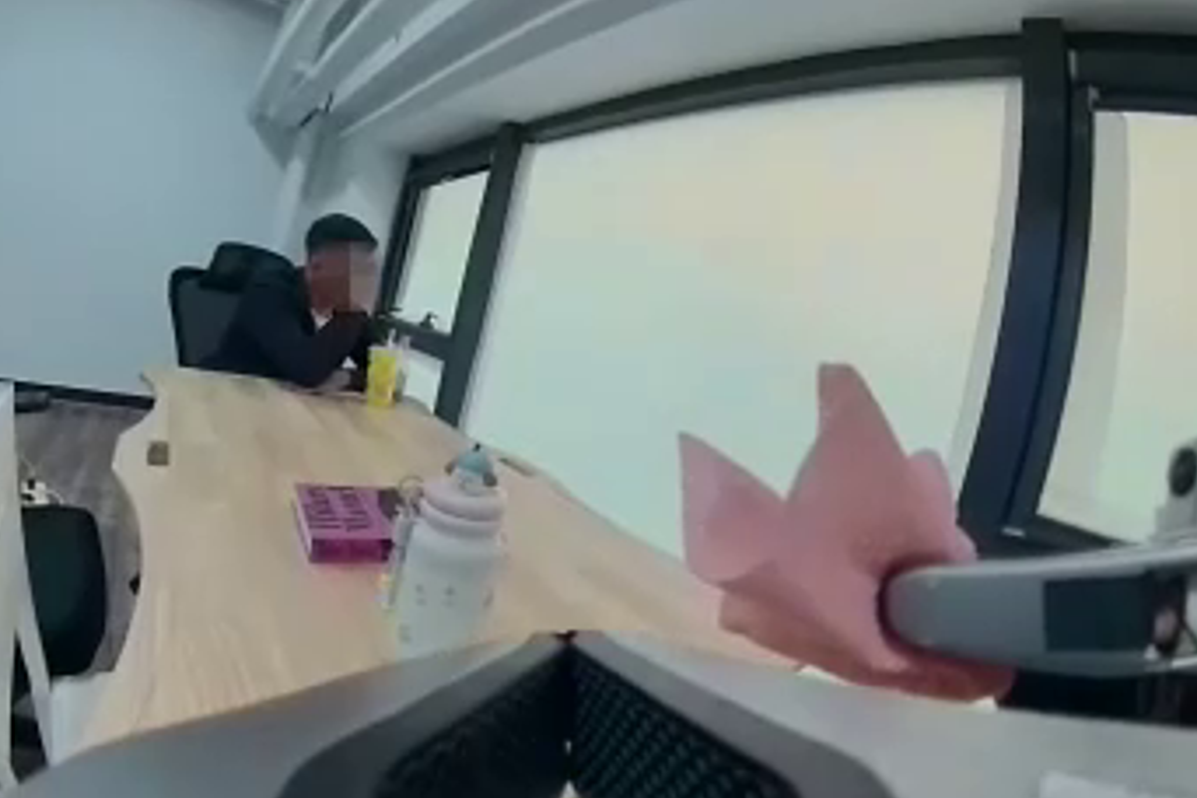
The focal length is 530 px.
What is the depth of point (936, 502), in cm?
15.1
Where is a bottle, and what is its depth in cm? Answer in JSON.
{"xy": [449, 551], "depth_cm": 37.1}
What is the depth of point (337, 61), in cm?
204.6
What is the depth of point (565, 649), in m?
0.097
